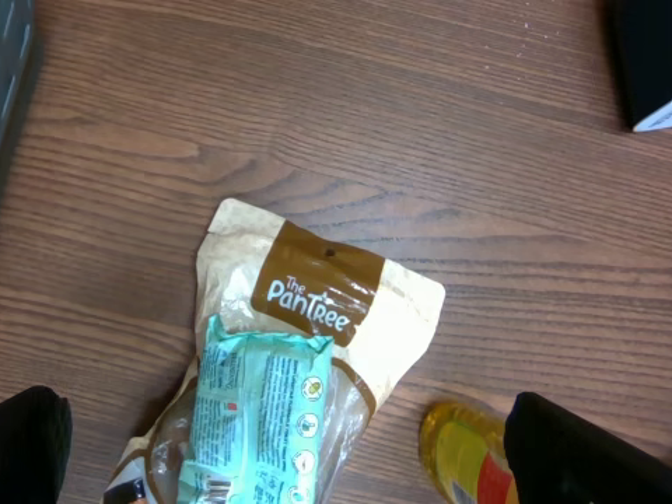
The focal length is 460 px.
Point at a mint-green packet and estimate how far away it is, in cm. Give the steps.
Pixel: (252, 457)
Edges: (194, 409), (322, 423)
Size in pixels = √((322 - 194)² + (423 - 409)²) = 129 px
True size ≈ 7.0 cm
Distance from the camera = focal length × true size / size in pixels = 460 × 7.0 / 129 = 25.0 cm
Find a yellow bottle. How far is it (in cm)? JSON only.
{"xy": [461, 436], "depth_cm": 26.3}
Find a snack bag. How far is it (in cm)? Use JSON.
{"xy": [289, 282], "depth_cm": 27.1}
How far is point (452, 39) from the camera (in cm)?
32.6
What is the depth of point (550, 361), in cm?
31.6
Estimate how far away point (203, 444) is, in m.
0.25
